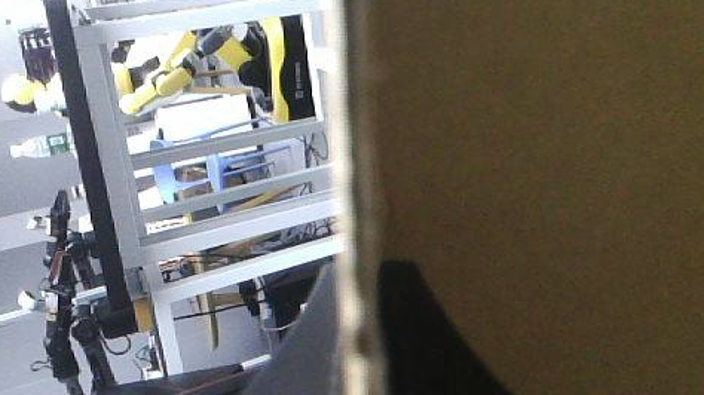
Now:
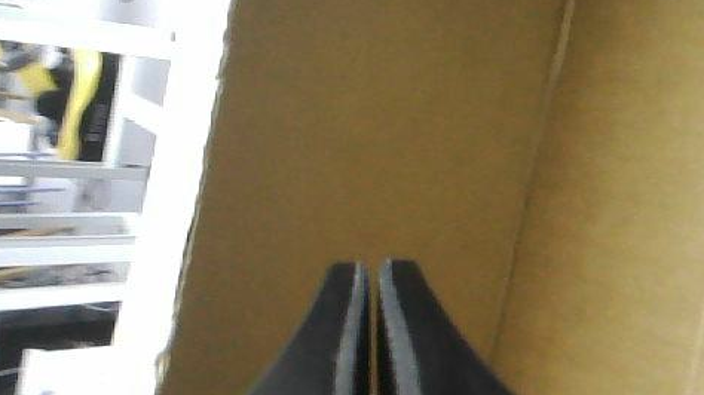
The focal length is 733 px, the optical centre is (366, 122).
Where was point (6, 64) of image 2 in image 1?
[202, 48]
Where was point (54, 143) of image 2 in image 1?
[269, 107]
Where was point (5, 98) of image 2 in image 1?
[217, 75]
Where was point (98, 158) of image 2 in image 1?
[311, 113]
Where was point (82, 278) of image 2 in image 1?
[326, 227]
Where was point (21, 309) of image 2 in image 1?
[282, 267]
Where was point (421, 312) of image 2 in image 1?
on the gripper
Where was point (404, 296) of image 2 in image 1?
on the gripper
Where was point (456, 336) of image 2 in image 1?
on the gripper
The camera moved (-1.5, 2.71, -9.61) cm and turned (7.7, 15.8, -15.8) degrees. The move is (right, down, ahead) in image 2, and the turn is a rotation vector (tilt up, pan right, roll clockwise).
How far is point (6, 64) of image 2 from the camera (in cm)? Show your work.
In image 1: (202, 48)
Lens distortion: small
With the camera's turn undone = (202, 48) rotated by (-7.7, -15.8, 15.8) degrees = (-9, 68)
Parallax in x = -9 - 6 = -15 px
Pixels from centre = -9 - 366 = -375 px
Depth = (focal length * move right - pixels from centre * move ahead) / parallax = (733 * (-1.5) - (-375) * (-9.61)) / (-15) = (-1099.5 - 3603.75) / (-15) = -4703.25 / (-15) = 313.6 cm
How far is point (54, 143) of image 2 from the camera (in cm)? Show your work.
In image 1: (269, 107)
Lens distortion: small
With the camera's turn undone = (269, 107) rotated by (-7.7, -15.8, 15.8) degrees = (46, 150)
Parallax in x = 46 - 54 = -8 px, too small to triangulate
Estimated depth: about 340.0 cm
